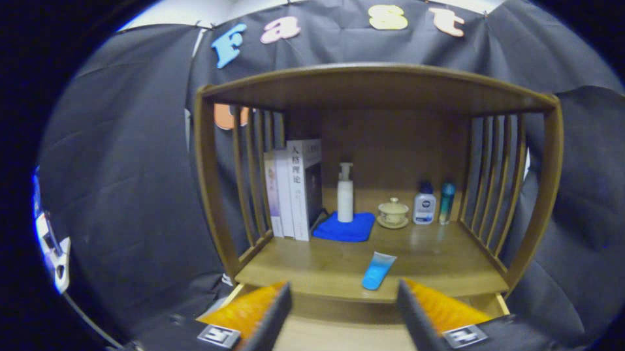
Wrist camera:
Q: What is the depth value of the spot at (469, 205)?
A: 46.2 cm
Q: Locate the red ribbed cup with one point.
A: no red ribbed cup visible
Q: Give the pixel coordinates of a blue cloth.
A: (346, 228)
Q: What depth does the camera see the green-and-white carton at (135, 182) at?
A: not found
Q: Where in the image do you see a small white bottle, and how far from the camera (in centimetres)?
A: (424, 204), 52.0 cm
Q: Does this frame include the white pump bottle?
A: yes
